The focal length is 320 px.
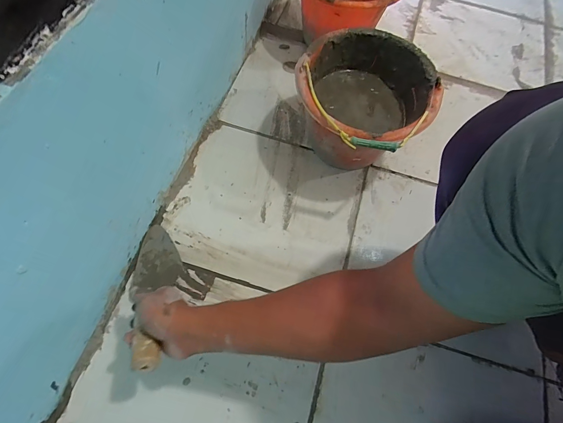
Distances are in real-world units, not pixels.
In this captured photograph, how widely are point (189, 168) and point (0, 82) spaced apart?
0.446 metres

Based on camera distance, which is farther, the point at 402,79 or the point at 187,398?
the point at 402,79

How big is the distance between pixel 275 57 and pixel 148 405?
2.878 feet

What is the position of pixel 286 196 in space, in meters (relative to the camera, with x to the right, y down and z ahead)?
(0.010, -0.033, 0.715)

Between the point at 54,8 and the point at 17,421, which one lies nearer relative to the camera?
the point at 54,8

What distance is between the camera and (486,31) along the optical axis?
3.354 feet

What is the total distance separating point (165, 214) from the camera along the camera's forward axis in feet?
2.226

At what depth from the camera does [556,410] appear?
22.16 inches

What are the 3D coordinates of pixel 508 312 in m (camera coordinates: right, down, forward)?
(0.187, 0.084, 0.265)

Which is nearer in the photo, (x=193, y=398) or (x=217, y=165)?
(x=193, y=398)

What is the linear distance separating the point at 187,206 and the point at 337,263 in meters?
0.344

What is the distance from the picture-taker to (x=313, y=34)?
0.878 meters

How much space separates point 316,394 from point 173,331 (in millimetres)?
304

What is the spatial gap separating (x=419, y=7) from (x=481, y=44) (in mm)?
242

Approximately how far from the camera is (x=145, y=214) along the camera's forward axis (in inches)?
24.68

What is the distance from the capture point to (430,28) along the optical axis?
39.55 inches

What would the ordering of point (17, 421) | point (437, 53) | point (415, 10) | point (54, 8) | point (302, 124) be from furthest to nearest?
point (415, 10) > point (437, 53) > point (302, 124) > point (17, 421) > point (54, 8)

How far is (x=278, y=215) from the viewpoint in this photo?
2.280 feet

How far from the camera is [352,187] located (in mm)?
738

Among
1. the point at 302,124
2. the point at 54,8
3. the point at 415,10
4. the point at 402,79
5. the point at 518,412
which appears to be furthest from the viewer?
the point at 415,10

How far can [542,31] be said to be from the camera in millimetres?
1031

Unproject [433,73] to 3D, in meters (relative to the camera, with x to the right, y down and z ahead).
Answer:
(0.303, -0.276, 0.636)

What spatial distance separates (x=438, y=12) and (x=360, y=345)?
45.35 inches
